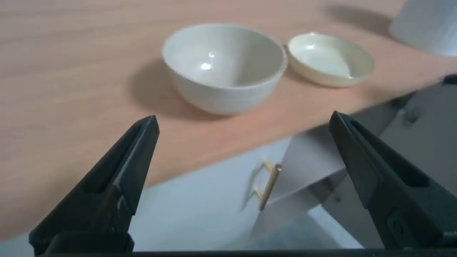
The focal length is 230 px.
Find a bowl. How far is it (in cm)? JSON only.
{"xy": [226, 61], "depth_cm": 34.5}
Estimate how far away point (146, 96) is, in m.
0.32
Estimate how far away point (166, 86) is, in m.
0.34
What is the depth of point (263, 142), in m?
0.29
